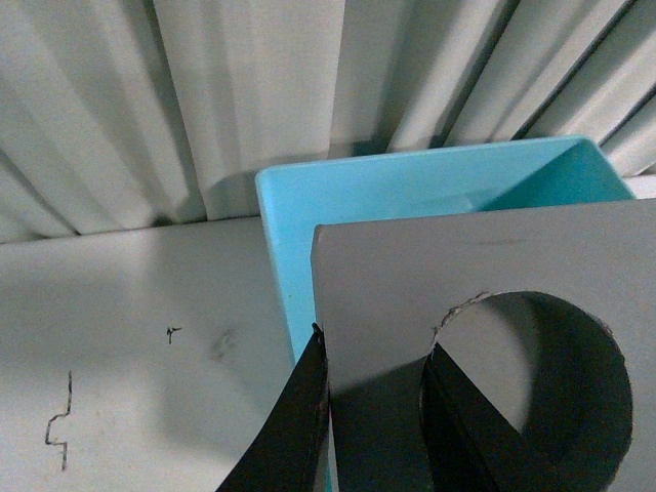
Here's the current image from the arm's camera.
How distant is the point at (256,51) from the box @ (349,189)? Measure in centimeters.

15.4 centimeters.

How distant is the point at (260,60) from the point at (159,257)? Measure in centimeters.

22.4 centimeters.

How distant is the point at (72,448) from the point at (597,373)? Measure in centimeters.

34.7 centimeters.

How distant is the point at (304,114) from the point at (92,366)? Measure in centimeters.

26.5 centimeters.

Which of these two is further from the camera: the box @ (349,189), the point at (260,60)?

The box @ (349,189).

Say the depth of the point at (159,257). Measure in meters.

0.389 meters.

